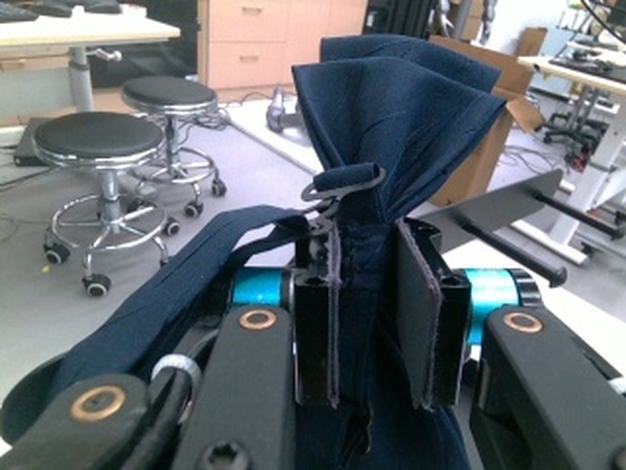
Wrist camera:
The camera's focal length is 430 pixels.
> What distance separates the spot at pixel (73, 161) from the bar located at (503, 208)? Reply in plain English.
The distance separating the spot at pixel (73, 161) and the bar located at (503, 208) is roughly 3.5 feet.
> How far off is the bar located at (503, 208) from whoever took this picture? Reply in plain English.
The z-distance from the camera to the bar located at (503, 208) is 0.6 feet.
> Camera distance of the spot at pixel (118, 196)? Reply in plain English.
The image puts the spot at pixel (118, 196) at a depth of 4.3 feet.
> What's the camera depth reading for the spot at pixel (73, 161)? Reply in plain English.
In camera coordinates, the spot at pixel (73, 161) has a depth of 3.4 feet.
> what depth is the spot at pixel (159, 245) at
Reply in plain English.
The camera is separated from the spot at pixel (159, 245) by 4.5 feet.
